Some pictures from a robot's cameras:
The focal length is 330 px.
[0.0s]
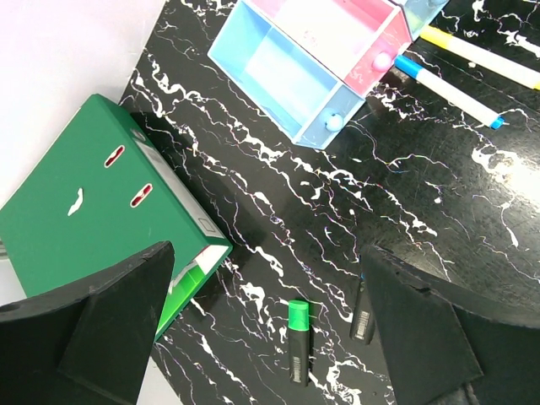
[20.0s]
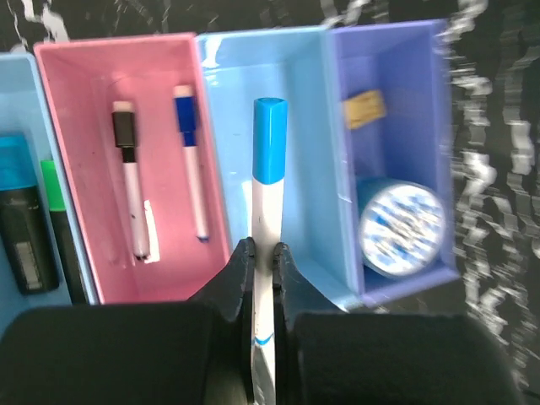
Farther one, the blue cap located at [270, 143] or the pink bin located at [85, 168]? The pink bin
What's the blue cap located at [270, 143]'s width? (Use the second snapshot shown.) 0.5 in
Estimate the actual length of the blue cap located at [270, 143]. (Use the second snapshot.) 1.3 in
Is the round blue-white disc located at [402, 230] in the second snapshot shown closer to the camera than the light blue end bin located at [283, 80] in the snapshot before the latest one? Yes
